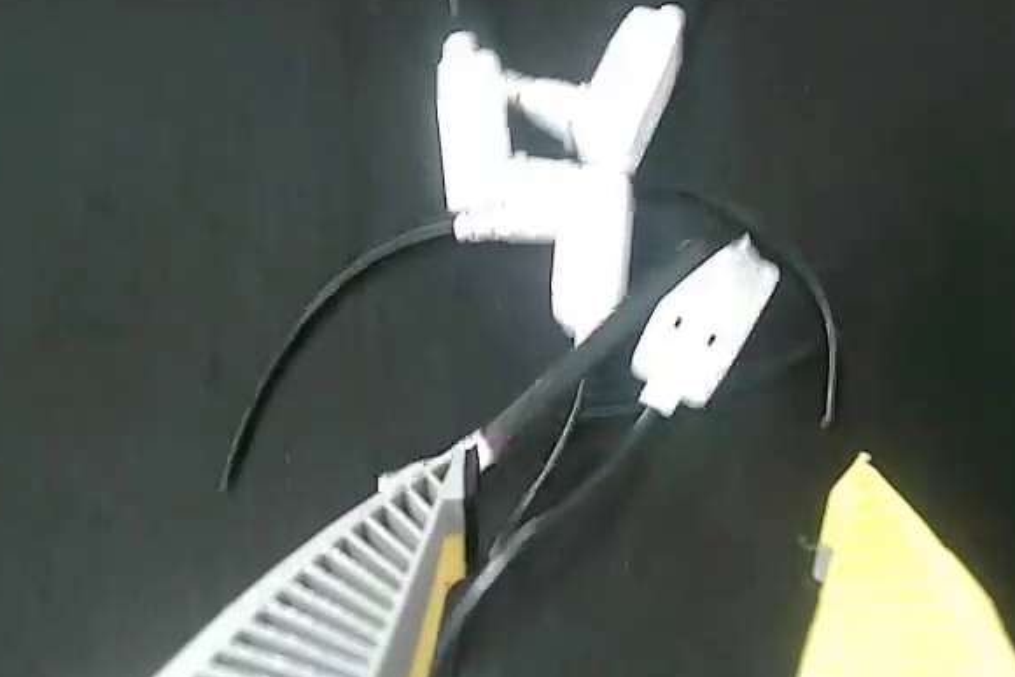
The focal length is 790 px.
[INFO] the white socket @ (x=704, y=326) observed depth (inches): 9.9
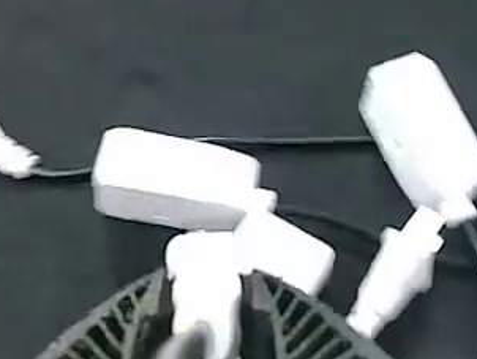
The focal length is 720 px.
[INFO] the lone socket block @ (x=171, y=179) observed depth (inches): 8.7
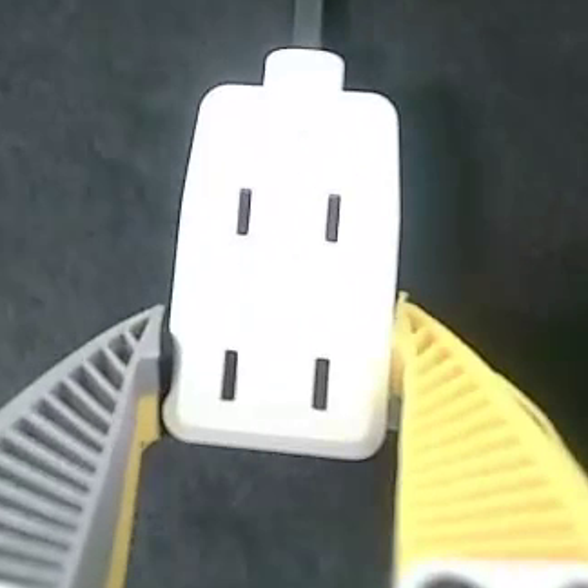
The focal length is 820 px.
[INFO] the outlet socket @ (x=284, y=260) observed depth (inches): 4.0
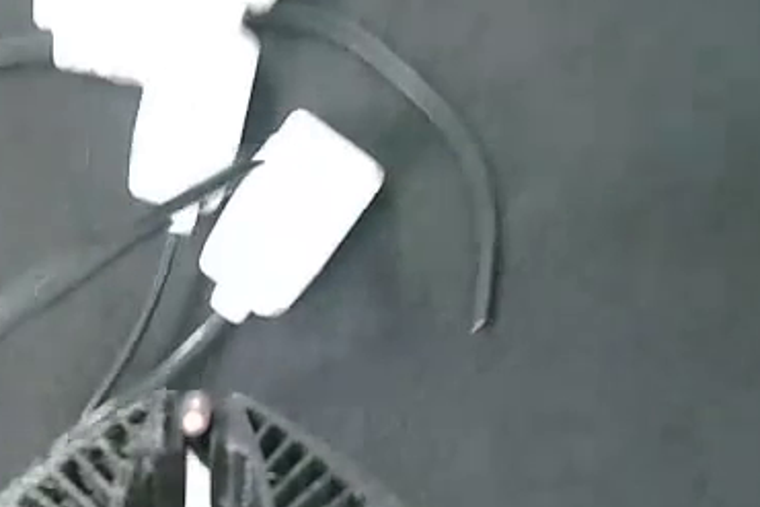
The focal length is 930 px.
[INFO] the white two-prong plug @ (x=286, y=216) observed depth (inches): 10.0
